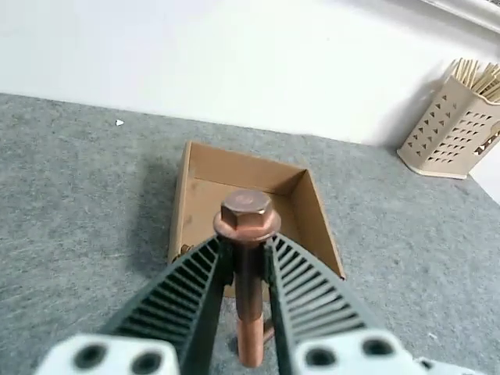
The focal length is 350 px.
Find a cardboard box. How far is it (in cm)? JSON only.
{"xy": [212, 172], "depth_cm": 41.3}
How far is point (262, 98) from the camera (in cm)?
52.7
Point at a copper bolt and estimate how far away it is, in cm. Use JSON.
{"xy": [251, 232], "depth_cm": 11.9}
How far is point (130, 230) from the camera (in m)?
0.34
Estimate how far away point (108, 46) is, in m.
0.42
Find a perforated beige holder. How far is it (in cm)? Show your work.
Pixel: (457, 130)
Edges: (427, 175), (481, 97)
Apparent size = sqrt((481 - 427)**2 + (175 - 97)**2) = 95 px
Actual size ~ 15.7 cm
Distance = focal length * actual size / apparent size = 350 * 15.7 / 95 = 57.8 cm
